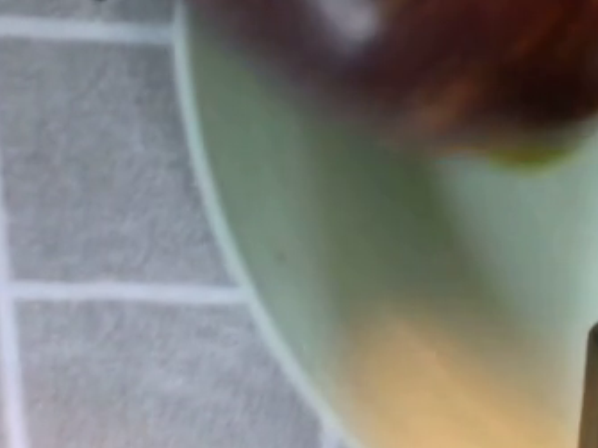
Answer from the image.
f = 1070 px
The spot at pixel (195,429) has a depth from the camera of 8.3 inches.
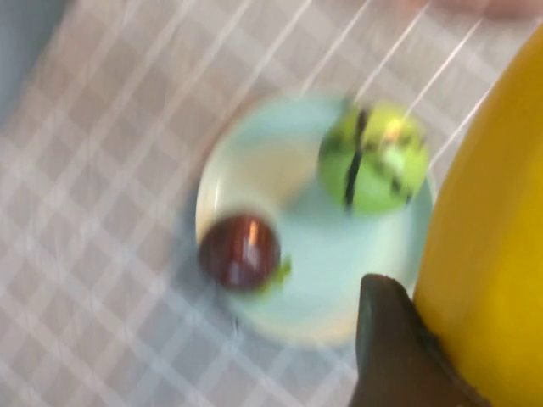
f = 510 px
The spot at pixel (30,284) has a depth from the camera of 19.9 inches.
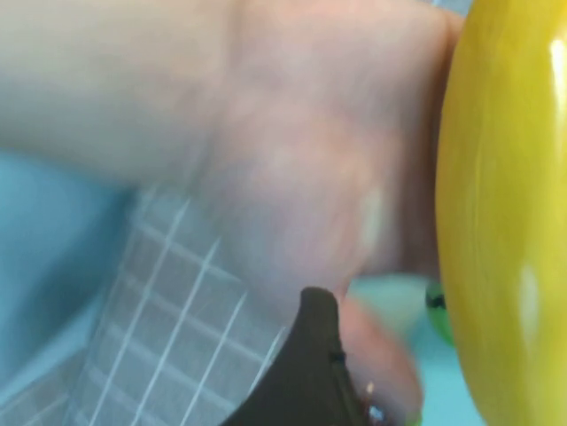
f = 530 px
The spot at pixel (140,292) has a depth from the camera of 22.0 inches.
